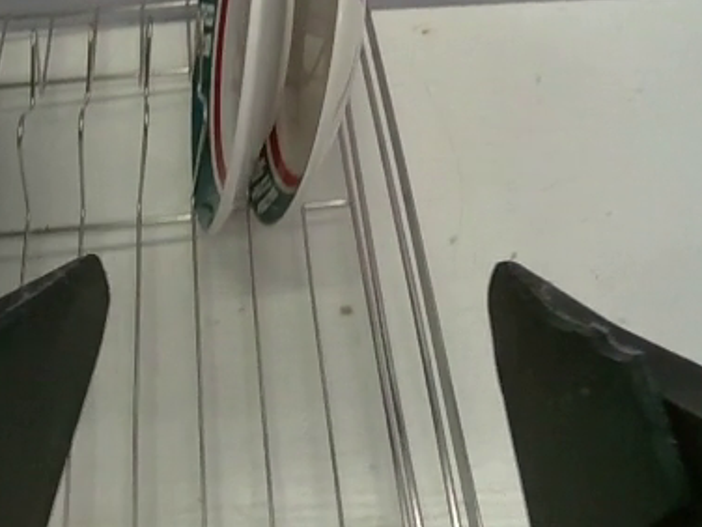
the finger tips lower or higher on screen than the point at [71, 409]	higher
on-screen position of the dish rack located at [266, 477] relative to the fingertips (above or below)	below
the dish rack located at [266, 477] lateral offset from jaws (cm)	2.4 to the left
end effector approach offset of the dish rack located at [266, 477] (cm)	3.6
